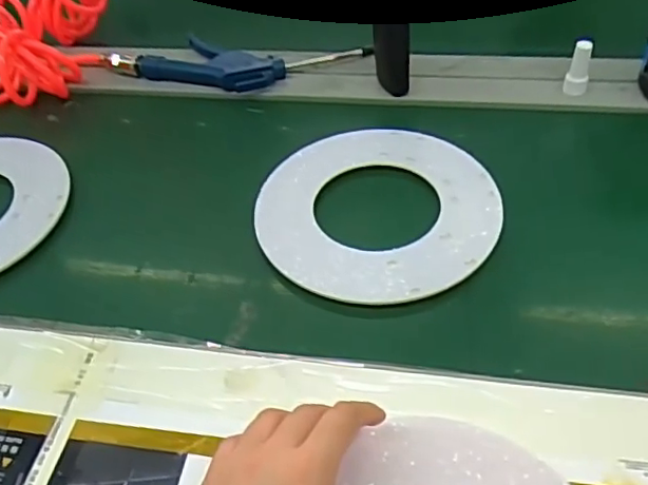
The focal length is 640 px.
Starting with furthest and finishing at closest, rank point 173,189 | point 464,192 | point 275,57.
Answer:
point 275,57
point 173,189
point 464,192

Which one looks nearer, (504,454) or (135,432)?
(504,454)

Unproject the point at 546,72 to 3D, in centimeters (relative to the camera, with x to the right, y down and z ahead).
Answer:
(21.3, -16.3, 61.0)

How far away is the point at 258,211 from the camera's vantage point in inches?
20.33

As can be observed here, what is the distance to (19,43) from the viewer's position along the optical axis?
62.3cm

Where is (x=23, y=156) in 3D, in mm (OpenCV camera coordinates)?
(-273, -78, 578)

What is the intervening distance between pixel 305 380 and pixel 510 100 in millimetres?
360

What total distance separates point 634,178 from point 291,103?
1.131 ft

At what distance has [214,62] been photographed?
0.66 m

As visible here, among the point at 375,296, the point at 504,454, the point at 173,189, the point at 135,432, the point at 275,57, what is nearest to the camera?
the point at 504,454

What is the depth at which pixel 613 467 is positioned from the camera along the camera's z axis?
35.7 centimetres

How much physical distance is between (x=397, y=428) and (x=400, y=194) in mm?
234

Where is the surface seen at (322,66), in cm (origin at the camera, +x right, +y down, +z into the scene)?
(-0.2, -18.2, 66.0)

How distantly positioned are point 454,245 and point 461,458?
170 millimetres

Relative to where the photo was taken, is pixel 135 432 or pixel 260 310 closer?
pixel 135 432

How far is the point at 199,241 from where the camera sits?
54.1 centimetres

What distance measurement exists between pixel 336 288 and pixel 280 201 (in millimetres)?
97

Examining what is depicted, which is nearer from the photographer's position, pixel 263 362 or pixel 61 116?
pixel 263 362

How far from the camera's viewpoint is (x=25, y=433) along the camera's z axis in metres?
0.40

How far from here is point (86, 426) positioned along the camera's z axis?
40.3 cm

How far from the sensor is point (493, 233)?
0.48m

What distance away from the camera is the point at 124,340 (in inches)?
17.43

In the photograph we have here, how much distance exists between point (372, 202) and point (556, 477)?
0.27 meters
